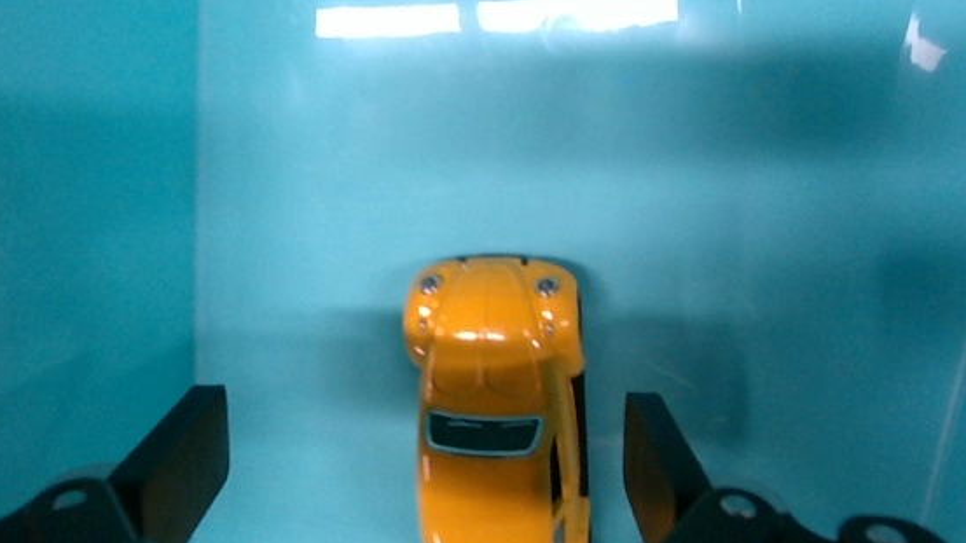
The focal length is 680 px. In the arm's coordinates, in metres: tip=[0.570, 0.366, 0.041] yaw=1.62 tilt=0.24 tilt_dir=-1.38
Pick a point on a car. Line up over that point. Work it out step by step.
Car: at (496, 449)
Going straight down, the gripper lands at: (442, 407)
Error right in the picture ≈ 0.015 m
Error up in the picture ≈ -0.010 m
Picture right, in the arm's axes = (cos(yaw), sin(yaw)) = (cos(1.62), sin(1.62)) = (-0.049, 0.999)
Picture up, in the arm's axes = (-sin(yaw), cos(yaw)) = (-0.999, -0.049)
Move = error right * picture right + error up * picture up = 0.015 * (-0.049, 0.999) + (-0.010) * (-0.999, -0.049) = (0.009, 0.015) m
Goal = tip + move = (0.570, 0.366) + (0.009, 0.015) = (0.579, 0.381) m
Distance to move = sqrt(0.009^2 + 0.015^2) = 0.017 m
Lined up before the move (within 0.02 m)? 0.017 < 0.02, so yes
